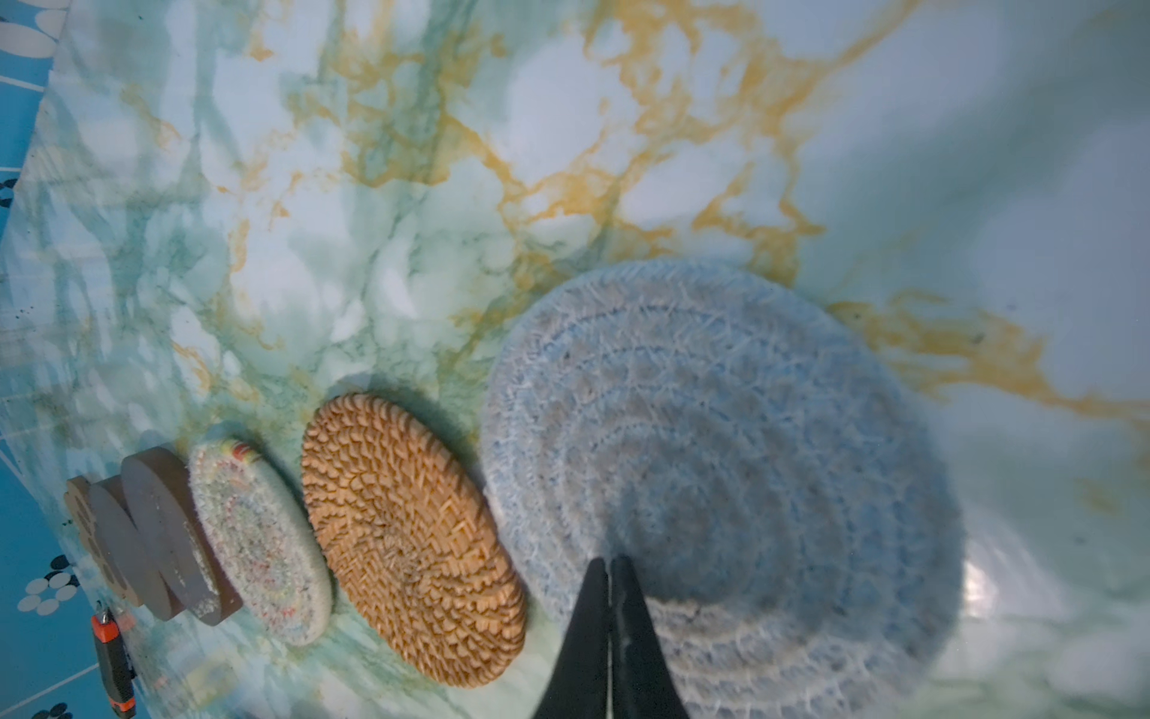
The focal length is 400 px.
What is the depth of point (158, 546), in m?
0.251
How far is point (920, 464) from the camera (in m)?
0.065
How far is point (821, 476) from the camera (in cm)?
7.1
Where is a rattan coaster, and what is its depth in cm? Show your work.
Pixel: (409, 535)
Edge pixels: (327, 403), (495, 679)
Size in pixels = sqrt((495 - 327)**2 + (679 - 403)**2) = 323 px
Physical size ~ 10.3 cm
Depth = focal length * physical size / size in pixels = 400 * 10.3 / 323 = 12.8 cm
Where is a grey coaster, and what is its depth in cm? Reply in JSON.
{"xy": [716, 465], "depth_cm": 8.0}
